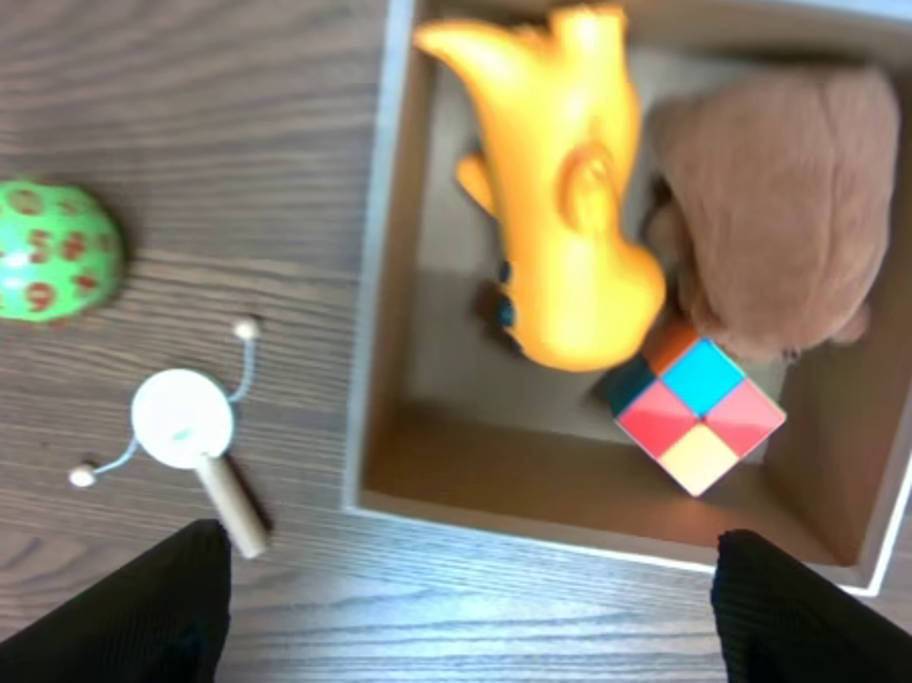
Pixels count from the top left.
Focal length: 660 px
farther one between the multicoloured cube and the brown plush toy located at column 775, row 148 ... The multicoloured cube
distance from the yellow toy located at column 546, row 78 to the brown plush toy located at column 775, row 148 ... 8.0cm
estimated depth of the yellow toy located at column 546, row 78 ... 22.3cm
